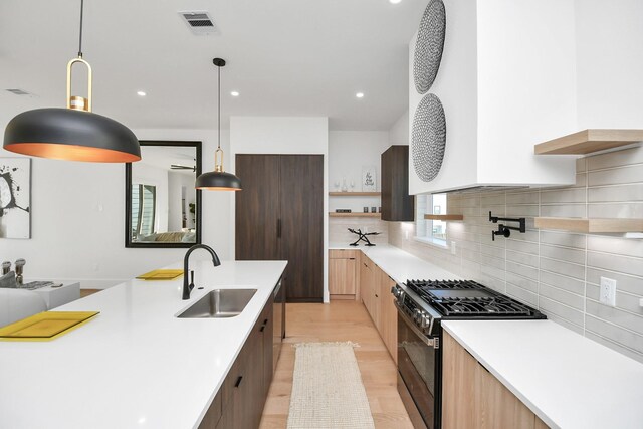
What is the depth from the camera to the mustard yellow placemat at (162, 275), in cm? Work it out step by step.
Opposite edges: (139, 275), (182, 275)
True size across the line of sight ≈ 36.1 cm
Apparent size = 182 - 139 = 43 px
Focal length ≈ 280 px
Depth = focal length × true size / apparent size = 280 × 36.1 / 43 = 235.1 cm
